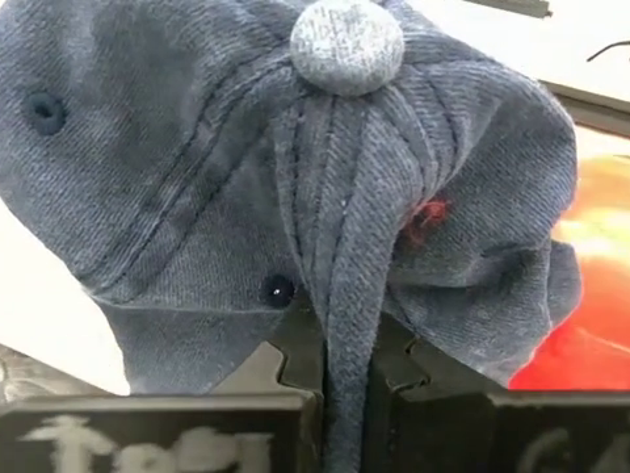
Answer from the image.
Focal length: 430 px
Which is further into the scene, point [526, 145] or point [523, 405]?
Point [526, 145].
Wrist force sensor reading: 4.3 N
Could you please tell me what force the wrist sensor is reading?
4.3 N
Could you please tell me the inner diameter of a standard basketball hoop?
18 inches (about 46 cm)
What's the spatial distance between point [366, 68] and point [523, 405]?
6.0 cm.
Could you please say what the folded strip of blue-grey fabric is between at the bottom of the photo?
Two dark gripper jaws
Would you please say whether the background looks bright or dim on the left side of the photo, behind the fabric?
Bright, almost washed out
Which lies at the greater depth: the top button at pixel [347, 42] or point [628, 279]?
Point [628, 279].
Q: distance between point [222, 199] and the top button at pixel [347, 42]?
4.6 cm.
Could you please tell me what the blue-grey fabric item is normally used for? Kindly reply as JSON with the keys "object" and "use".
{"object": "cap", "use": "worn on the head, often for shade from the sun"}
